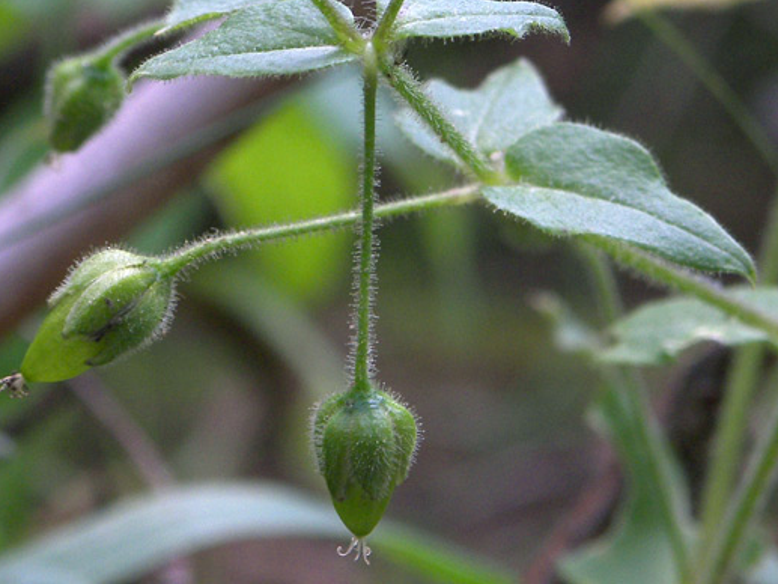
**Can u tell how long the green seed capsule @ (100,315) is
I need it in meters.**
Around 0.01 meters

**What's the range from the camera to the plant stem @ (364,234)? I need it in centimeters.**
Around 13 centimeters

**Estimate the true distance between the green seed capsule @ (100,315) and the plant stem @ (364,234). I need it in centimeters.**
Around 2 centimeters

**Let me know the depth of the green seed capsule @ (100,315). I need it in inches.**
Around 5 inches

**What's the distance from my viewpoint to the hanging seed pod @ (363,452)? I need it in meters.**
Around 0.13 meters

